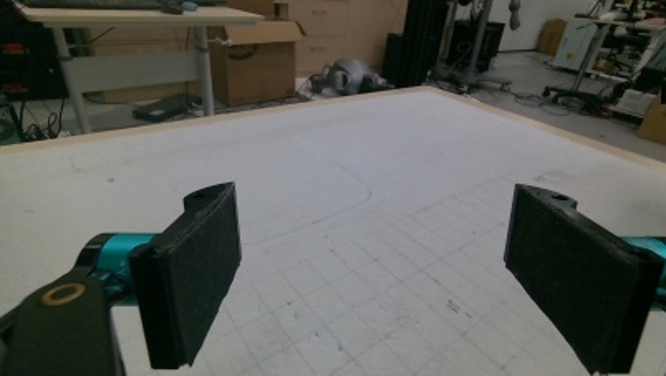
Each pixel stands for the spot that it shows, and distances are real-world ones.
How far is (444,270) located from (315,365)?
109mm

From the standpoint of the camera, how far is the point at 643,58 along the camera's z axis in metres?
3.13

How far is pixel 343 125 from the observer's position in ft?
1.51

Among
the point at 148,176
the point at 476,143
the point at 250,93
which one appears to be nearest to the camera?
the point at 148,176

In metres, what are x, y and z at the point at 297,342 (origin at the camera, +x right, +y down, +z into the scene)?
(-0.018, 0.079, 0.184)

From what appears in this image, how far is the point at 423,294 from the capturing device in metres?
0.22

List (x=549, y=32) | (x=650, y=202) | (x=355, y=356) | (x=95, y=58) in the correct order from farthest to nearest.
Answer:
1. (x=549, y=32)
2. (x=95, y=58)
3. (x=650, y=202)
4. (x=355, y=356)

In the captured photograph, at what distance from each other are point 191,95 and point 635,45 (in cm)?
440.9

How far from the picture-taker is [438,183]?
1.129ft

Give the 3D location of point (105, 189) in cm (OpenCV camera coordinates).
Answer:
(-18.5, 0.1, 29.4)

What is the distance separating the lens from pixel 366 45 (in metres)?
3.25

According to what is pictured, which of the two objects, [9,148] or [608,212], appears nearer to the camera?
[608,212]

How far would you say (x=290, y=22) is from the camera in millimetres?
2359

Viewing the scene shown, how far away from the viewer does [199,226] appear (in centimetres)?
7.6

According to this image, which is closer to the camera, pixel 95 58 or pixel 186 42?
pixel 95 58

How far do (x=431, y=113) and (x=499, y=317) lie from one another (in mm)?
375

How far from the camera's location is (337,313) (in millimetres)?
202

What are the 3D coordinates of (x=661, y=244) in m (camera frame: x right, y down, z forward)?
(0.069, 0.012, 0.074)

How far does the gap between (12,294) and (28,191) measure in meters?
0.12

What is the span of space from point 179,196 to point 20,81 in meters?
2.60

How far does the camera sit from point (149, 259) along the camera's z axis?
0.205 ft

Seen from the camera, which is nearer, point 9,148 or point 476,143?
point 9,148

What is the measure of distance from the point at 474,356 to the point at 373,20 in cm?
339.5
